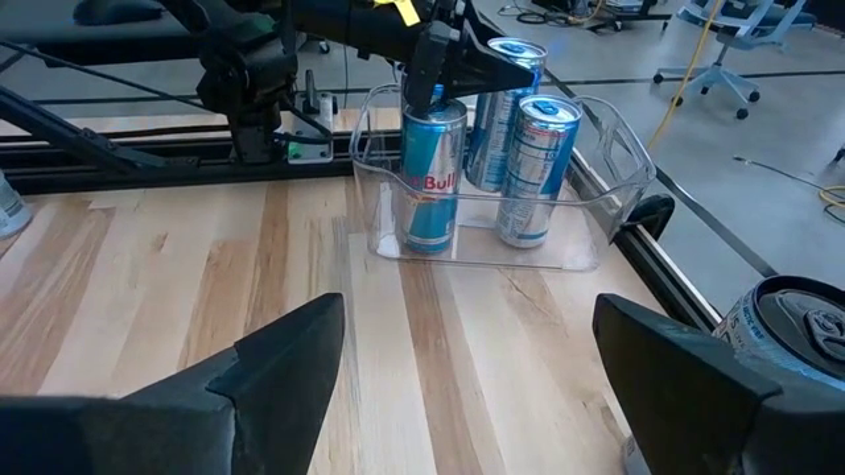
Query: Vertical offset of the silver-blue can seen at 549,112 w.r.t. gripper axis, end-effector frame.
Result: 0.031 meters up
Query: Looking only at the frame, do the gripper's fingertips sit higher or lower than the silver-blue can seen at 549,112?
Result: Lower
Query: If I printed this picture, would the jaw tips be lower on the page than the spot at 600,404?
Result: No
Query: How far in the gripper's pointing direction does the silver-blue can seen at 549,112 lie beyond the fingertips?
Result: 0.266 meters
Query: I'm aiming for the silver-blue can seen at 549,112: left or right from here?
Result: Right
